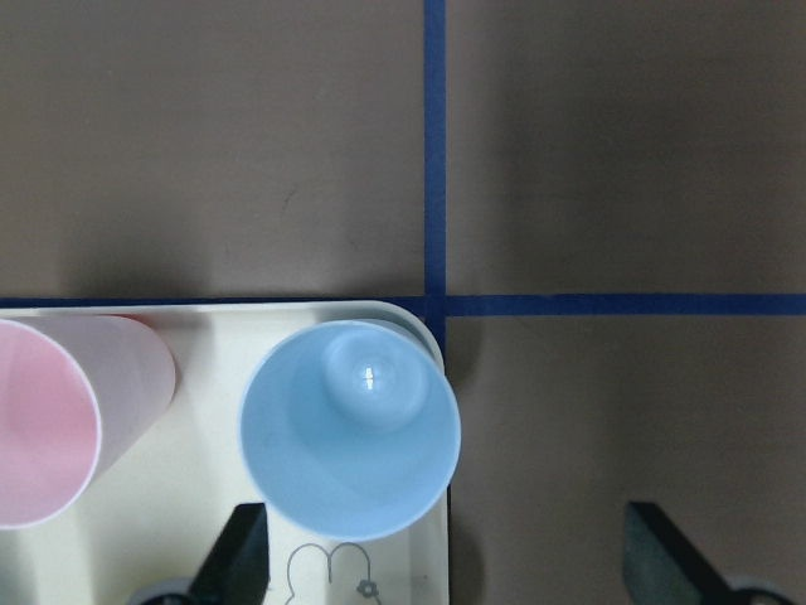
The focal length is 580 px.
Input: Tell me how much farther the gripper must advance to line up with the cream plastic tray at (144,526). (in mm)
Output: 79 mm.
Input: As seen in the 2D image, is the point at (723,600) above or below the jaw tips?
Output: Below.
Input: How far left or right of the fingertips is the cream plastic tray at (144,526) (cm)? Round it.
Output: 12 cm left.
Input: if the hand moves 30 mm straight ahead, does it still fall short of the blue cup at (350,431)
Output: Yes.
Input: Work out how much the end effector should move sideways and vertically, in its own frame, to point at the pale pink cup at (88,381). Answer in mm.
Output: 112 mm left / 31 mm up.
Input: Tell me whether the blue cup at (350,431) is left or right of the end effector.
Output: Left.
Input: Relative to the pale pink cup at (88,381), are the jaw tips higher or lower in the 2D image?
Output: Lower.
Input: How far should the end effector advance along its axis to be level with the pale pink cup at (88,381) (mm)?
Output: 25 mm.
